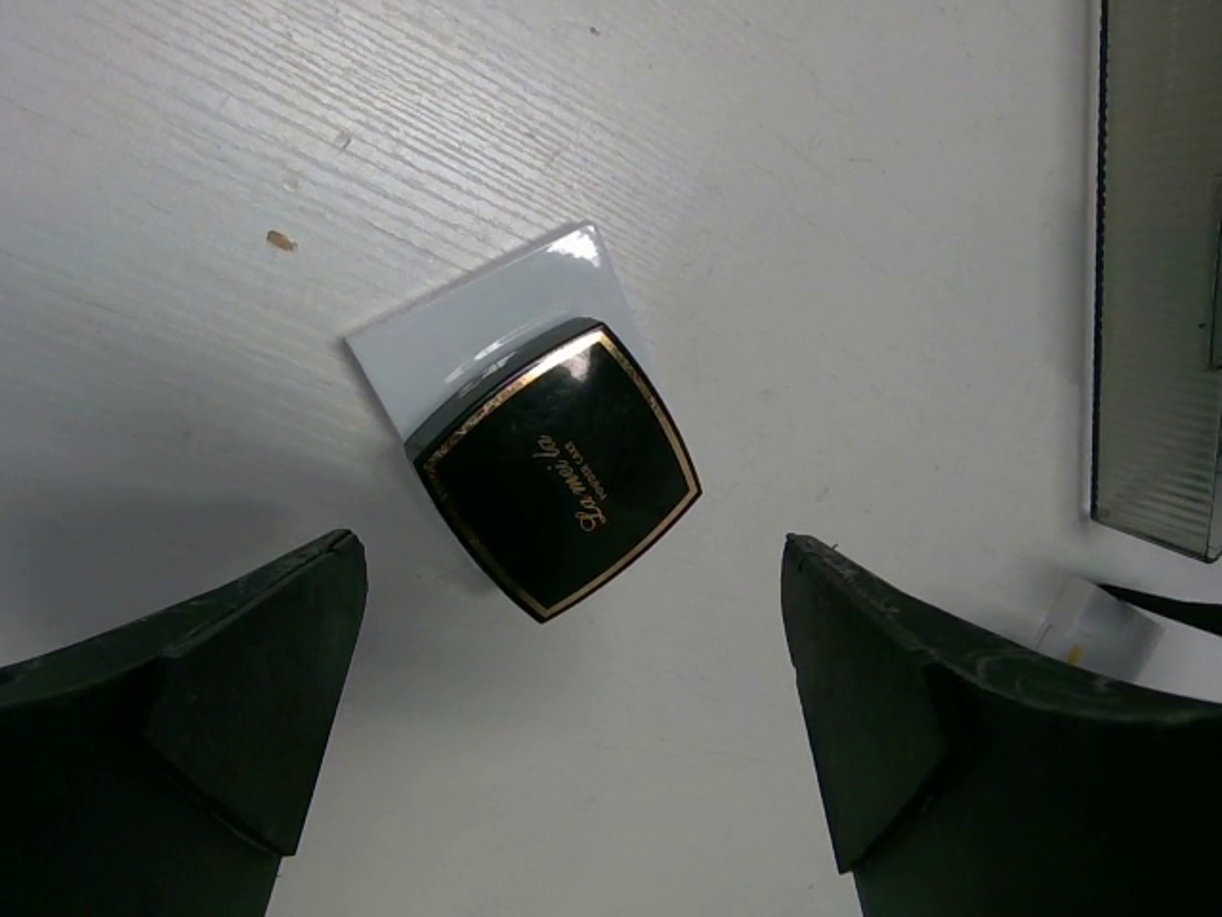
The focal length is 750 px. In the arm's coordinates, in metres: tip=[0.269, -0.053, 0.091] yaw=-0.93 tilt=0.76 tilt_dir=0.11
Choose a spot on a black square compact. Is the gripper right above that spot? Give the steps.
Black square compact: pixel (558, 472)
Spot straight below the gripper: (493, 488)
Offset right in the image ≈ 0.018 m
Offset up in the image ≈ 0.002 m
Image right, in the arm's axes = (cos(yaw), sin(yaw)) = (cos(-0.93), sin(-0.93)) = (0.598, -0.802)
Image up, in the arm's axes = (-sin(yaw), cos(yaw)) = (0.802, 0.598)
Move = offset right * image right + offset up * image up = 0.018 * (0.598, -0.802) + 0.002 * (0.802, 0.598) = (0.012, -0.013) m
Goal = tip + move = (0.269, -0.053) + (0.012, -0.013) = (0.281, -0.066) m
Length of the move = sqrt(0.012^2 + (-0.013)^2) = 0.018 m
Lined up (within 0.02 m)? 0.018 < 0.02, so yes
